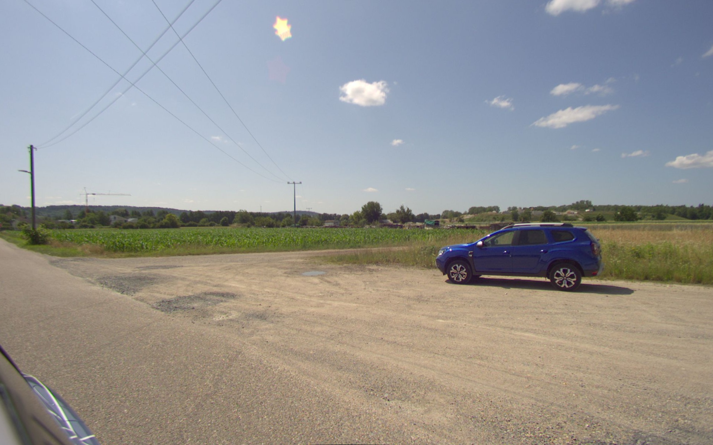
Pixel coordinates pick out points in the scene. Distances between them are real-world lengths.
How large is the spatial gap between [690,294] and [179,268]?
16.3 m

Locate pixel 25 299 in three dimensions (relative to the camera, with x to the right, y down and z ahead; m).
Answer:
(-7.22, 1.70, 8.23)

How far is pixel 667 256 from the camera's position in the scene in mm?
11780

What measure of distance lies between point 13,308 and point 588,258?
12465mm

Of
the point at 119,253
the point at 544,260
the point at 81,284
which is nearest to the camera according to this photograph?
the point at 544,260

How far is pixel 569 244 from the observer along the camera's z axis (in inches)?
363

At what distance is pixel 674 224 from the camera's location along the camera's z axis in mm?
60242

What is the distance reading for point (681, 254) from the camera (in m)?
12.3

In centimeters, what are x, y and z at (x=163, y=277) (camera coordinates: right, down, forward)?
(-601, 176, 1191)

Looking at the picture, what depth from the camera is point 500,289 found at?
974 cm

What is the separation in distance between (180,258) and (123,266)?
11.7ft

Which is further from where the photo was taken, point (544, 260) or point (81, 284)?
point (81, 284)

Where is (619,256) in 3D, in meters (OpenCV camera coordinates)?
(8.52, 1.08, 11.76)

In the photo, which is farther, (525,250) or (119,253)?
(119,253)

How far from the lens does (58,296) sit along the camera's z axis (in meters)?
8.83

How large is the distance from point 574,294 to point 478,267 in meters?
2.33

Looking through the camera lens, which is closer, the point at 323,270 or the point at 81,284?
the point at 81,284

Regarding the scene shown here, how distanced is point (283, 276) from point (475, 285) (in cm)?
614

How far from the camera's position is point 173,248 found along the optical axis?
2346cm

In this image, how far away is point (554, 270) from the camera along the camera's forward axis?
9426 mm

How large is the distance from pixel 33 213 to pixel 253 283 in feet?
102

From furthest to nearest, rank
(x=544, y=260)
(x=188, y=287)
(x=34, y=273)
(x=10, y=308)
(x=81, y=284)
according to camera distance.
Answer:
(x=34, y=273)
(x=81, y=284)
(x=188, y=287)
(x=544, y=260)
(x=10, y=308)

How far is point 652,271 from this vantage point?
11.2 metres
